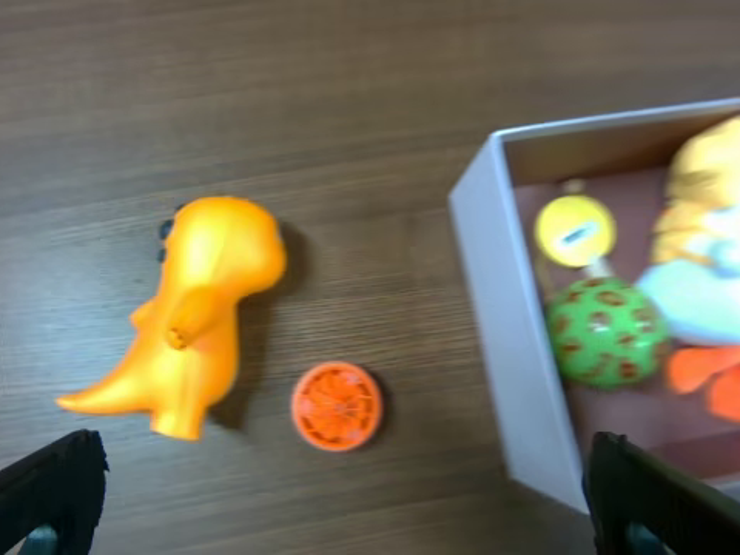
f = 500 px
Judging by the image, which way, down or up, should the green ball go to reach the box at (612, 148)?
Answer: Up.
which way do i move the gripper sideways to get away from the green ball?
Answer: Left.
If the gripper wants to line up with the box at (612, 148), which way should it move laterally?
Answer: Right.
